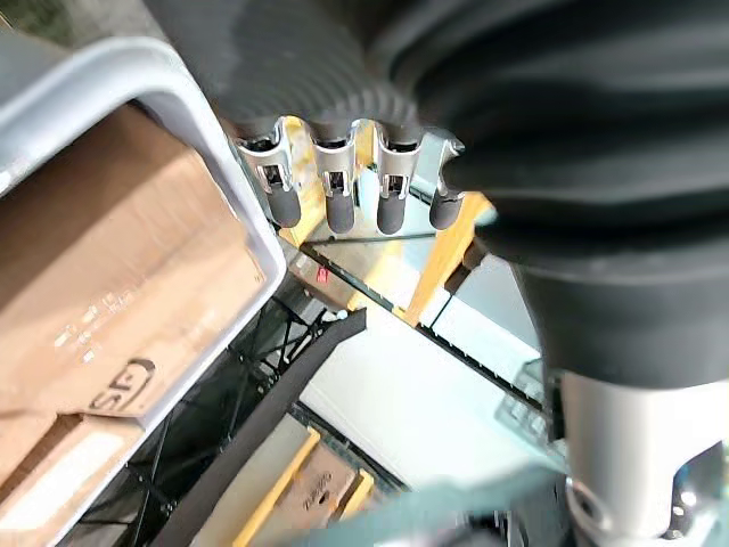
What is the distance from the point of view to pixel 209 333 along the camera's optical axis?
46.4 centimetres

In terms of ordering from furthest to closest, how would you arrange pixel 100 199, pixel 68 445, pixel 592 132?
pixel 68 445, pixel 100 199, pixel 592 132

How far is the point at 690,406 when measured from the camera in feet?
0.25

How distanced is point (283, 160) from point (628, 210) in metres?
0.10

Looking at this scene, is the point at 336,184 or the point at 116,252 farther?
the point at 116,252

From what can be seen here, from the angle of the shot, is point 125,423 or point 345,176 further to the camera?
point 125,423

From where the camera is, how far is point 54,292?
235mm

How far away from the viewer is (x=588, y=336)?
2.74 inches

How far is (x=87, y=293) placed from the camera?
0.853ft

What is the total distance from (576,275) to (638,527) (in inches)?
4.17

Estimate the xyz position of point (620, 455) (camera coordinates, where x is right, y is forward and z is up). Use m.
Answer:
(0.066, 0.090, -0.045)

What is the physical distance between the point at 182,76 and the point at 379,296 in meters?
0.85

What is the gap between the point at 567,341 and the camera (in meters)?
0.07

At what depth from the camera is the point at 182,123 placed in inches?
11.06

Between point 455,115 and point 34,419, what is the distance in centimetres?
41.2

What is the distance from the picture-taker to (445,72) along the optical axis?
5.9 cm

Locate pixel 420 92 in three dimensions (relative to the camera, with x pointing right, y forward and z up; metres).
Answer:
(0.009, 0.066, 0.037)

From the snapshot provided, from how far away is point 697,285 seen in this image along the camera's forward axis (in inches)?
2.12

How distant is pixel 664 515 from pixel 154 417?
517 mm

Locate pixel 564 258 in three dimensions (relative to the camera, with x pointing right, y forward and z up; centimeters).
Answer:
(3.4, 6.0, 0.5)

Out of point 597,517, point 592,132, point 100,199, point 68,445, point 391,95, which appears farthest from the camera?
point 68,445

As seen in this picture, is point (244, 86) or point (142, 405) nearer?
point (244, 86)

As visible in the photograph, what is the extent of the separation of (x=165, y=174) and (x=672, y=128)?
296 mm
